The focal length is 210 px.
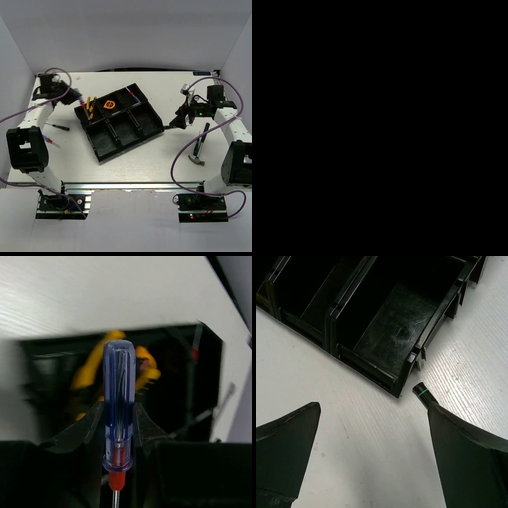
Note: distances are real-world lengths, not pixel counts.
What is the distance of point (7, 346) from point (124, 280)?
0.191 m

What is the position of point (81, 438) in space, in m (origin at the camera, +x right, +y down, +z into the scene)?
(-0.018, 0.023, 0.082)

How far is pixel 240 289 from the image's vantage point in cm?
56.6

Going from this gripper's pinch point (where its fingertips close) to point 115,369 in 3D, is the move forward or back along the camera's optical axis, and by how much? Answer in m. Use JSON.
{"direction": "back", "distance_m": 0.033}

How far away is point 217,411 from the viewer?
0.684m

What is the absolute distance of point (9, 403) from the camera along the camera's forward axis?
0.783 feet

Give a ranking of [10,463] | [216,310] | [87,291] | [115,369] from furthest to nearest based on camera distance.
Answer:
[216,310] > [87,291] > [115,369] > [10,463]

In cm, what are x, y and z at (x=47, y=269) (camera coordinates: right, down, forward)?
(-8.9, -12.8, 23.4)

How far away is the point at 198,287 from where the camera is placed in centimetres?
44.5

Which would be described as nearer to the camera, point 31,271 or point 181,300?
point 31,271

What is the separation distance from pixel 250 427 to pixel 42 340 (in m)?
0.868

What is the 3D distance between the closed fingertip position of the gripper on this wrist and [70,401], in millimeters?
118

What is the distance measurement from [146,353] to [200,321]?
0.261m

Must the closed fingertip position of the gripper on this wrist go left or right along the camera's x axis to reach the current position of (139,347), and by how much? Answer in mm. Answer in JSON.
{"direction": "right", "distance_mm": 23}

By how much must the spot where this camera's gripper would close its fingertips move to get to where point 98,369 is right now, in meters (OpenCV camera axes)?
(-0.029, -0.033, 0.103)

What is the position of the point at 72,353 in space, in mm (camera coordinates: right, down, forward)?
(-60, -32, 230)

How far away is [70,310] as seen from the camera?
0.865ft

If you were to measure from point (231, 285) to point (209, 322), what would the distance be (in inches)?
6.09

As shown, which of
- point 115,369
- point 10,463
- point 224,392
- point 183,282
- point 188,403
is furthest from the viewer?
point 224,392

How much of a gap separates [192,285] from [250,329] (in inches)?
17.60

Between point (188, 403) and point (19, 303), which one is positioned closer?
point (19, 303)

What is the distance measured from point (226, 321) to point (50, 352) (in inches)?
20.87

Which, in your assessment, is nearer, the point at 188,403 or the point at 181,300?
the point at 188,403

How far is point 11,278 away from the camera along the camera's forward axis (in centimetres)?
21.3

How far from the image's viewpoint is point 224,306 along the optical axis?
0.545m

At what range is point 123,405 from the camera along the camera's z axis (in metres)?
0.122

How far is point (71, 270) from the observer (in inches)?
9.93
